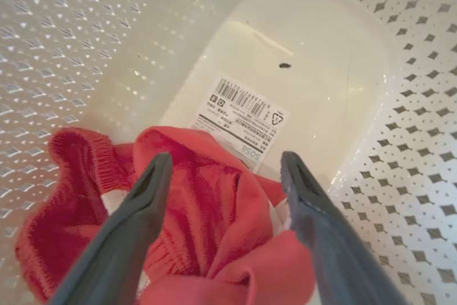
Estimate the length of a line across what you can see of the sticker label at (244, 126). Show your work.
Actual span ≈ 6.5 cm
Endpoints: (202, 100), (273, 143)
Span in the image = √((273 − 202)² + (143 − 100)²) = 83 px
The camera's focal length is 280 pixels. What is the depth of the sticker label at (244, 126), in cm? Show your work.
Depth = focal length × actual span / span in the image = 280 × 6.5 / 83 = 21.9 cm
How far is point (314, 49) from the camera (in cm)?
21.0
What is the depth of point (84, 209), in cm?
18.0
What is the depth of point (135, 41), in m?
0.19
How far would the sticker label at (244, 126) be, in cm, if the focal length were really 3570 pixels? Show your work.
Depth = focal length × actual span / span in the image = 3570 × 6.5 / 83 = 279.6 cm
